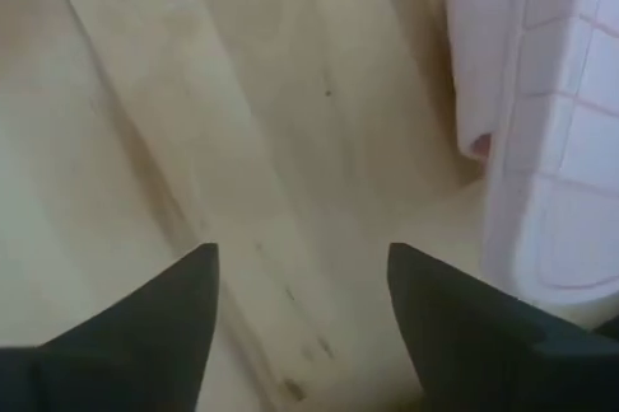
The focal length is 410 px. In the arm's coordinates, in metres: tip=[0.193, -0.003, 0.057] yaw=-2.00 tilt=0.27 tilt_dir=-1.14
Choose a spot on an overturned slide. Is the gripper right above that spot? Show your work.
Overturned slide: at (580, 121)
Where the gripper would land: (261, 200)
Gap right in the image ≈ 0.095 m
Gap up in the image ≈ 0.036 m
Image right, in the arm's axes = (cos(yaw), sin(yaw)) = (cos(-2.00), sin(-2.00)) = (-0.416, -0.909)
Image up, in the arm's axes = (-sin(yaw), cos(yaw)) = (0.909, -0.416)
Move = gap right · image right + gap up · image up = 0.095 · (-0.416, -0.909) + 0.036 · (0.909, -0.416) = (-0.007, -0.101) m
New position = tip + move = (0.193, -0.003) + (-0.007, -0.101) = (0.186, -0.104) m
Length of the move = √((-0.007)² + (-0.101)²) = 0.101 m
Lined up (within 0.02 m)? 0.101 ≥ 0.02, so no
